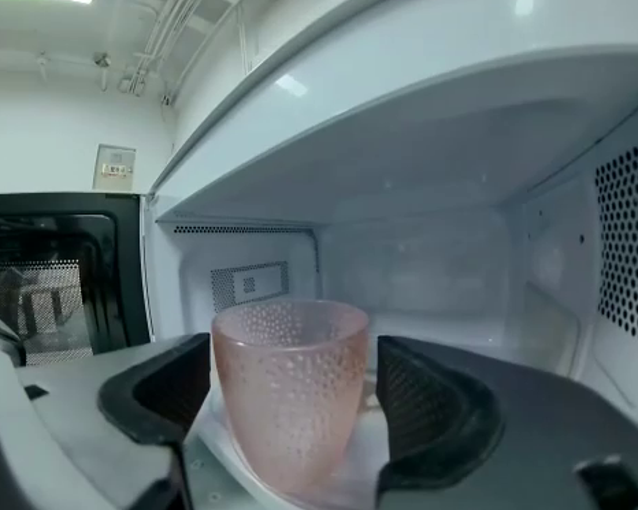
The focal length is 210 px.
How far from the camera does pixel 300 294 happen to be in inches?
13.64

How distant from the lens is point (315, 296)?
14.19 inches

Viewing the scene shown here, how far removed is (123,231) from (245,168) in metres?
0.163

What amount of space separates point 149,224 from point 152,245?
19 millimetres

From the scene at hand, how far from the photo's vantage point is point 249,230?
0.846 feet

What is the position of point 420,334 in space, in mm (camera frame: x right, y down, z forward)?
(143, 112, 276)

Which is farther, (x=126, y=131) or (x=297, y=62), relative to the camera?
(x=126, y=131)

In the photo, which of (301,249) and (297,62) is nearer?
(297,62)

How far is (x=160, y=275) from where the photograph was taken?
0.518 ft

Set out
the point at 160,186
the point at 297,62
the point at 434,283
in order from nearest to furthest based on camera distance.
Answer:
1. the point at 297,62
2. the point at 160,186
3. the point at 434,283

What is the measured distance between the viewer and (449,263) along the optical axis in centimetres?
25.7

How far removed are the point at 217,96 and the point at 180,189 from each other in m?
1.795

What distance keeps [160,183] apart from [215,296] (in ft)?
0.471

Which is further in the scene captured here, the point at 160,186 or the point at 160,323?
the point at 160,323

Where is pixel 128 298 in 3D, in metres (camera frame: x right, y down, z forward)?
(-0.171, 0.045, 0.142)

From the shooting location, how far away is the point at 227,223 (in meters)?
0.224

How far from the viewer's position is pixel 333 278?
14.17 inches

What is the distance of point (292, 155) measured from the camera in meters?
0.062

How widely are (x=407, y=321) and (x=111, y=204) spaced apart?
38.2 centimetres

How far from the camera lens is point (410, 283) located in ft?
0.973

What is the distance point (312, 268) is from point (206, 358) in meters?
0.285

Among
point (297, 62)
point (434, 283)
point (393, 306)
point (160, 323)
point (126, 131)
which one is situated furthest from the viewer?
point (126, 131)

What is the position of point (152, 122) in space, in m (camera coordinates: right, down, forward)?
(-1.905, -1.520, 1.642)
